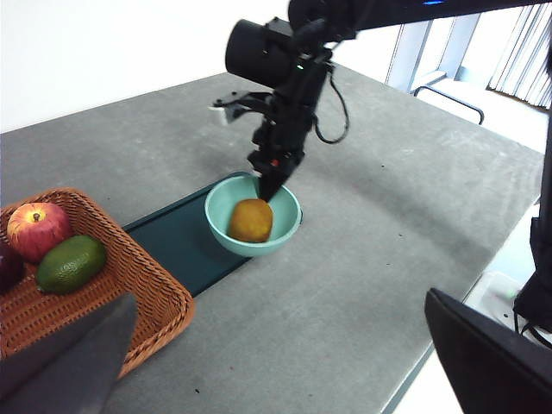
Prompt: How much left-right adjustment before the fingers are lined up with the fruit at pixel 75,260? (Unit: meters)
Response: left 0.243 m

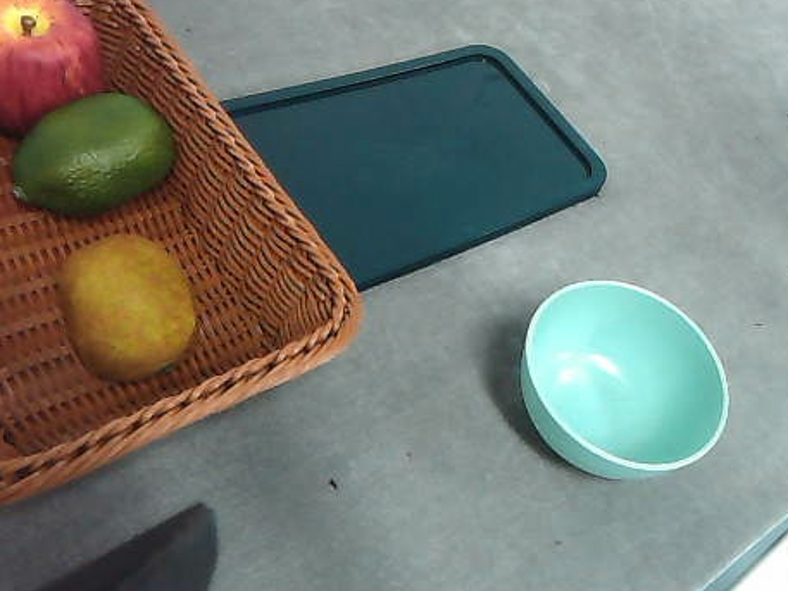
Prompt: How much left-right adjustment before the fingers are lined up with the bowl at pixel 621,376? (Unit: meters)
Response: right 0.068 m

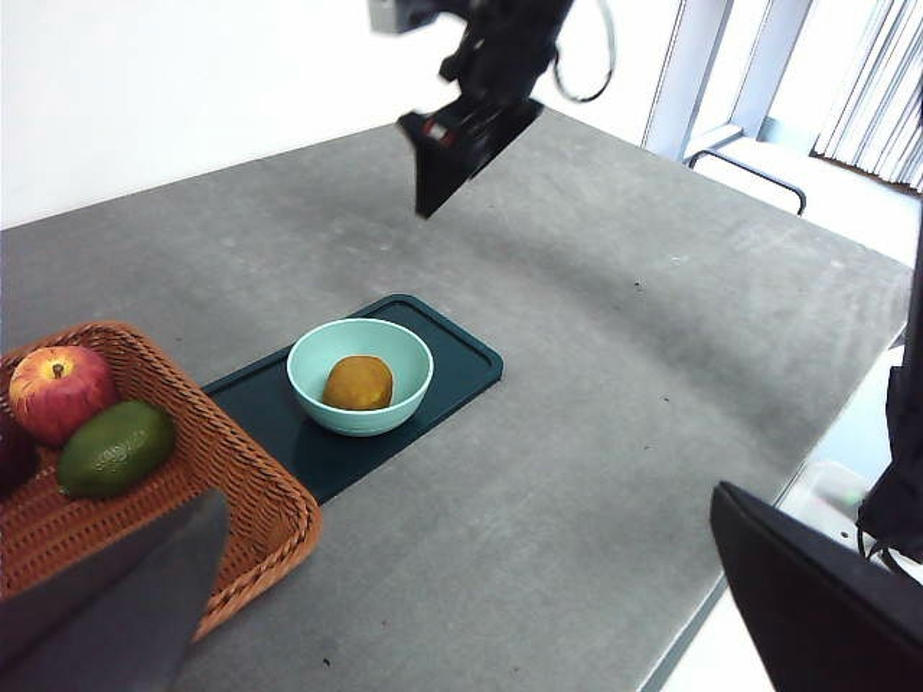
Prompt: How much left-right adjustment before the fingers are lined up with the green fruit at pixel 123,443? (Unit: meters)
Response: left 0.245 m

